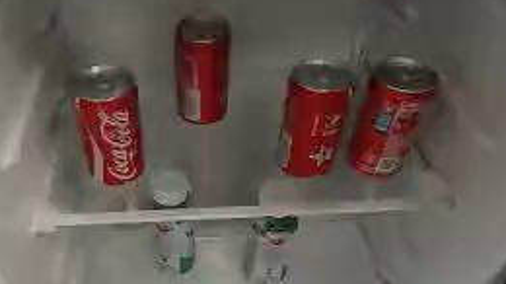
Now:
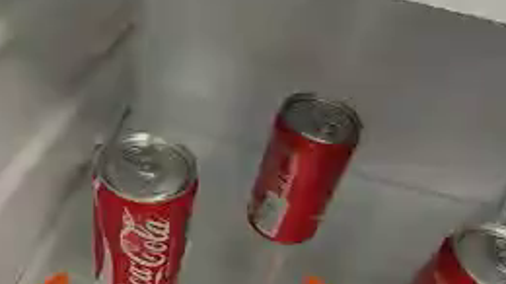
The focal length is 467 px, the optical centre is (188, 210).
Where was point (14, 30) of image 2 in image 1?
[1, 19]
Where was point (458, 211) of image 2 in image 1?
hidden
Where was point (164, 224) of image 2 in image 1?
[124, 113]
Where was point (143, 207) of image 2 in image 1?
[109, 104]
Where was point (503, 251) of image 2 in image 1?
[319, 70]
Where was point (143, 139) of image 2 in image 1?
[95, 69]
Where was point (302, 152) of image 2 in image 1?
[198, 54]
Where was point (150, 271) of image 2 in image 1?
[125, 151]
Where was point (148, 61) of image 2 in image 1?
[76, 30]
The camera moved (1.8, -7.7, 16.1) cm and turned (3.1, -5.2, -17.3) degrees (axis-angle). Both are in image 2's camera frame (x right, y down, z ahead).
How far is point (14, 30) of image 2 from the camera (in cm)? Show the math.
In image 1: (1, 19)
Lens distortion: small
Without the rotation = (1, 19) rotated by (-3.1, 5.2, 17.3) degrees = (109, 14)
Shift in x = 109 − 14 = 95 px
Pixels from centre = 109 − 188 = -79 px
Depth = (focal length × move right − pixels from centre × move ahead) ÷ shift = (467 × 1.8 − (-79) × 16.1) ÷ 95 = (840.6 − (-1271.9)) ÷ 95 = 2112.5 ÷ 95 = 22.2 cm
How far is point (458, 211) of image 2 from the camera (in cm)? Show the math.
In image 1: hidden, so can't triangulate
Estimated depth ≈ 45.2 cm
